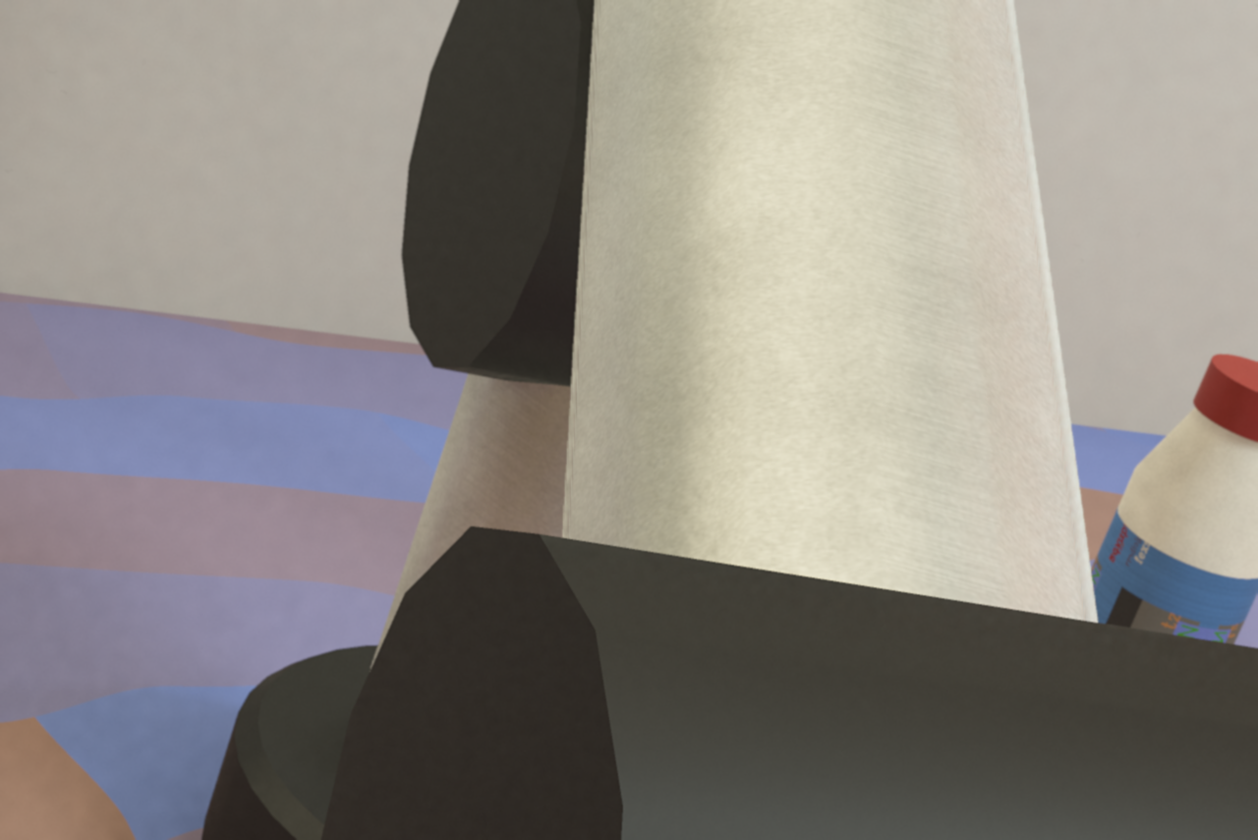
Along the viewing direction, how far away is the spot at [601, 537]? Approximately 31.9 cm
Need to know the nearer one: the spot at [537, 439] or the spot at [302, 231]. The spot at [537, 439]
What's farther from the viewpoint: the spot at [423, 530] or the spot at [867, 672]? The spot at [423, 530]
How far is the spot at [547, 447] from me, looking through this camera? Approximately 51.8 cm
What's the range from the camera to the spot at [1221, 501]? Approximately 72.0 cm
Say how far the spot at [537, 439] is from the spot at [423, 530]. Approximately 4.3 cm
